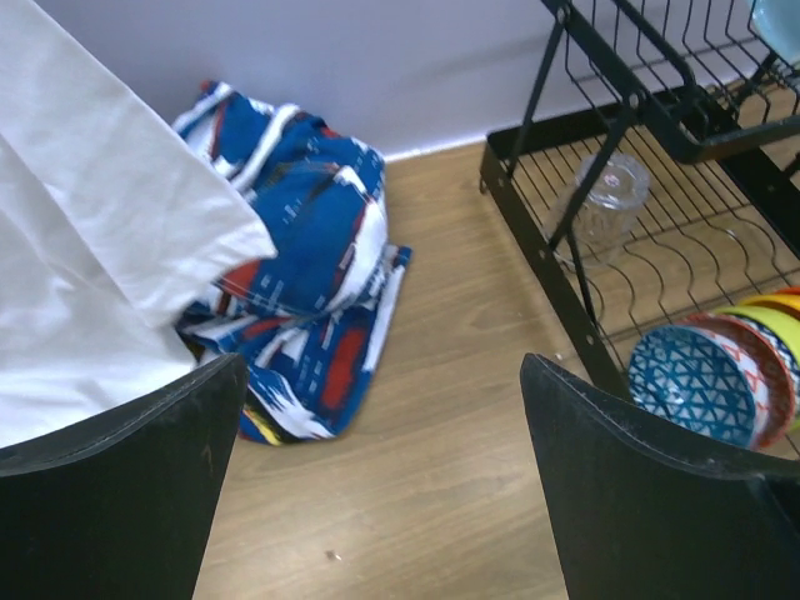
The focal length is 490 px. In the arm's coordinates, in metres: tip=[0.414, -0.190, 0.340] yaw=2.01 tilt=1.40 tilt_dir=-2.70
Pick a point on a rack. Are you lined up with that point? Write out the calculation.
Rack: pixel (690, 103)
Where the gripper would land if lowered straight down: (391, 510)
Offset right in the image: about 0.172 m
Offset up in the image: about 0.183 m
Image right, in the arm's axes = (cos(yaw), sin(yaw)) = (cos(2.01), sin(2.01)) = (-0.425, 0.905)
Image up, in the arm's axes = (-sin(yaw), cos(yaw)) = (-0.905, -0.425)
Move = offset right * image right + offset up * image up = 0.172 * (-0.425, 0.905) + 0.183 * (-0.905, -0.425) = (-0.239, 0.078) m
New position = tip + move = (0.414, -0.190) + (-0.239, 0.078) = (0.175, -0.112) m
Length of the move = sqrt((-0.239)^2 + 0.078^2) = 0.251 m
Lined up (within 0.02 m)? 0.251 >= 0.02, so no
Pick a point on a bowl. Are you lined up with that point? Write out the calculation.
Bowl: pixel (684, 380)
Where the gripper would land if lowered straight down: (391, 510)
Offset right in the image: about 0.252 m
Offset up in the image: about 0.096 m
Image right, in the arm's axes = (cos(yaw), sin(yaw)) = (cos(2.01), sin(2.01)) = (-0.425, 0.905)
Image up, in the arm's axes = (-sin(yaw), cos(yaw)) = (-0.905, -0.425)
Move = offset right * image right + offset up * image up = 0.252 * (-0.425, 0.905) + 0.096 * (-0.905, -0.425) = (-0.194, 0.187) m
New position = tip + move = (0.414, -0.190) + (-0.194, 0.187) = (0.220, -0.003) m
Length of the move = sqrt((-0.194)^2 + 0.187^2) = 0.269 m
Lined up (within 0.02 m)? 0.269 >= 0.02, so no
